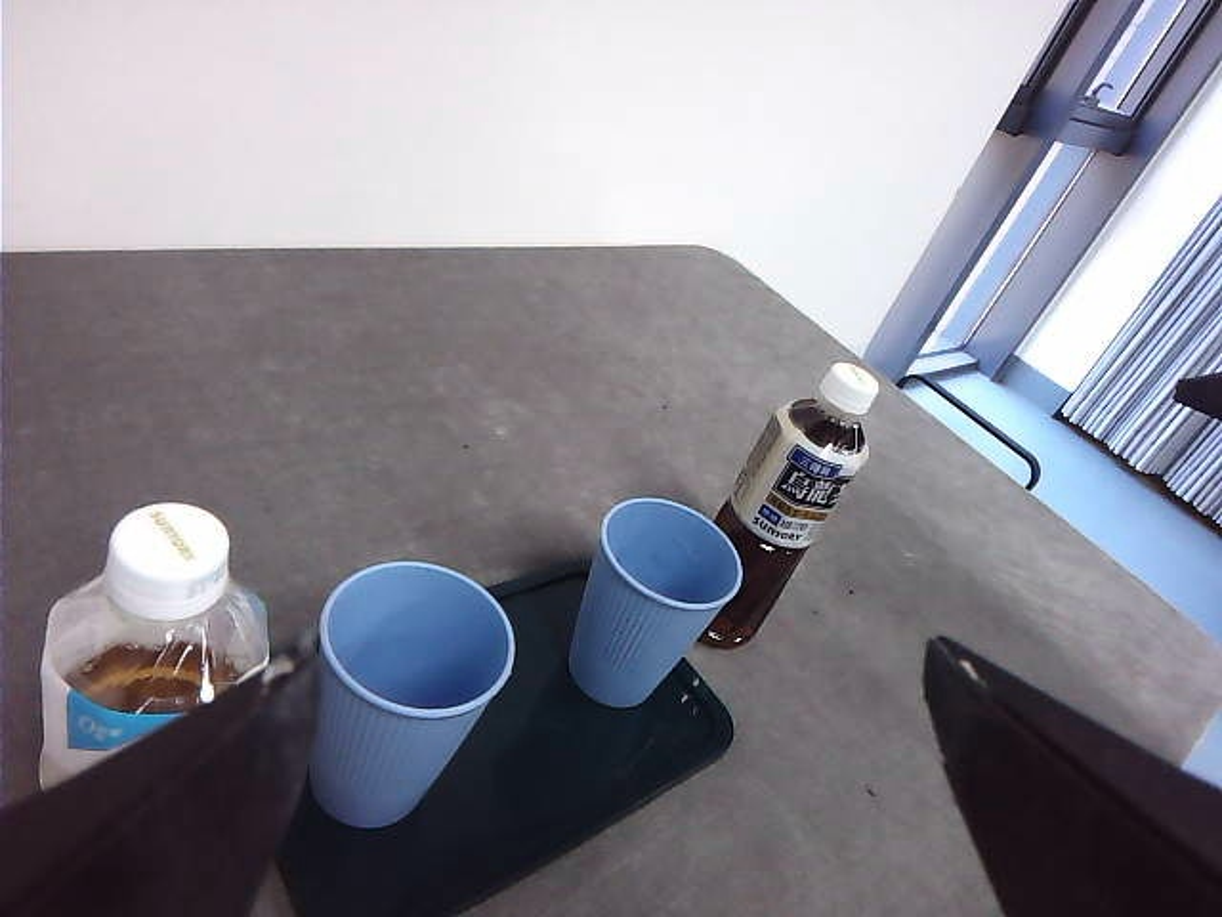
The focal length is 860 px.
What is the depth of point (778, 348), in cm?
103.5
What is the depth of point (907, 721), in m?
0.619
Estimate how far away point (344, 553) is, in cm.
54.8
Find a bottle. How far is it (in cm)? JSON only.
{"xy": [808, 453], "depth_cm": 50.9}
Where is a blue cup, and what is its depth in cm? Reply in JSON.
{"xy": [417, 644], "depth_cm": 42.4}
